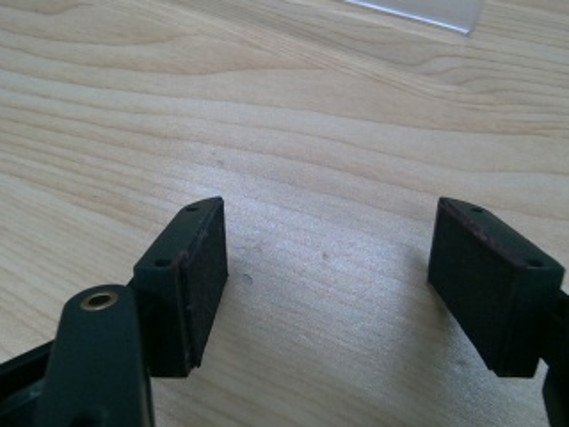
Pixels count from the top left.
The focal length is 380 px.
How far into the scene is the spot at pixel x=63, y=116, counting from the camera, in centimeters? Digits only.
14.1
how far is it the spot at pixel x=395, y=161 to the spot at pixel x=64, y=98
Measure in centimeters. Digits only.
12.3
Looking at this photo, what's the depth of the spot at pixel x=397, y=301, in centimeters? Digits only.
10.4
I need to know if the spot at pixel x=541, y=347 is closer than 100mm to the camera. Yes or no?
Yes
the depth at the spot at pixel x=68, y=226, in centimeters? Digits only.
11.9
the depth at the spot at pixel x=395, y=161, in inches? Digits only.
5.0
